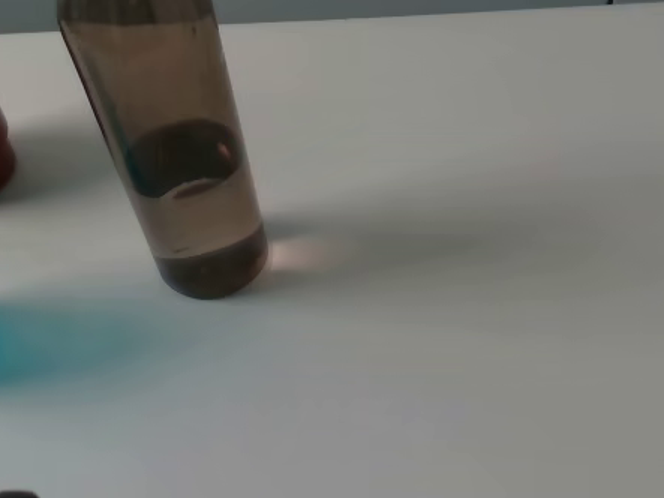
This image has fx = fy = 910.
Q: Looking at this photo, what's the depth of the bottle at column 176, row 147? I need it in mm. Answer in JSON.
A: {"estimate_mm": 410}
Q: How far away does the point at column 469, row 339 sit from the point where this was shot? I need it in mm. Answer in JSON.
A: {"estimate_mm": 452}
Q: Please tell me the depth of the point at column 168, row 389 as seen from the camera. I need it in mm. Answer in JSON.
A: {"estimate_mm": 448}
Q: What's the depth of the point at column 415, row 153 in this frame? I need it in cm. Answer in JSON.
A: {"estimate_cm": 54.8}
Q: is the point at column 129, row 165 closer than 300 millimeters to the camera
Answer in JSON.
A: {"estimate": false}
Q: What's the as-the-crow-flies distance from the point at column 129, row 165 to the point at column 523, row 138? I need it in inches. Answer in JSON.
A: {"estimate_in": 9.7}
